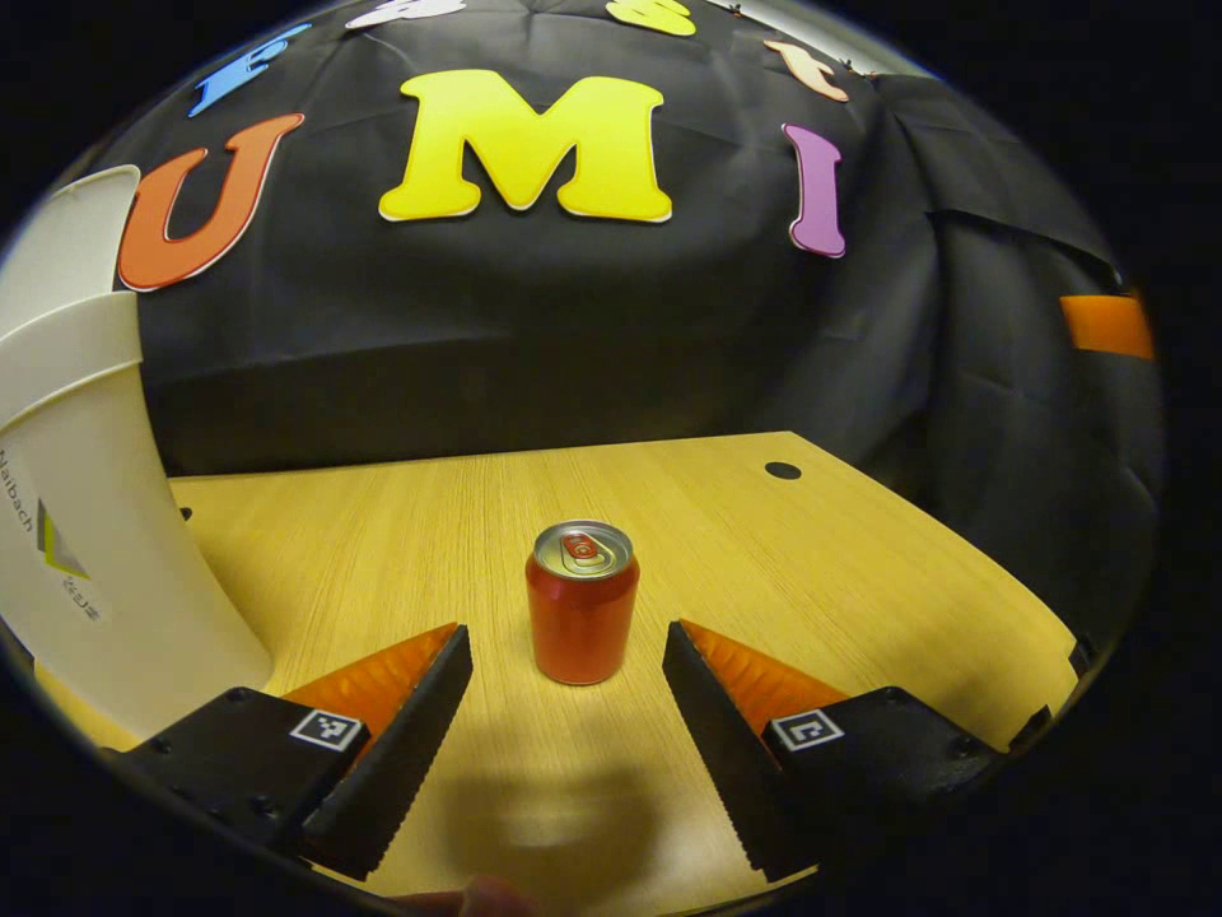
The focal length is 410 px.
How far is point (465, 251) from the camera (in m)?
0.38
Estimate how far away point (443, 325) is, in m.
0.42
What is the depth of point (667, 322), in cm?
48.7
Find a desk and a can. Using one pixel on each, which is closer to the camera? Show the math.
Desk: pixel (861, 562), depth ≈ 33.9 cm
Can: pixel (583, 603), depth ≈ 18.8 cm
Compare the depths: 18.8 < 33.9
Answer: can
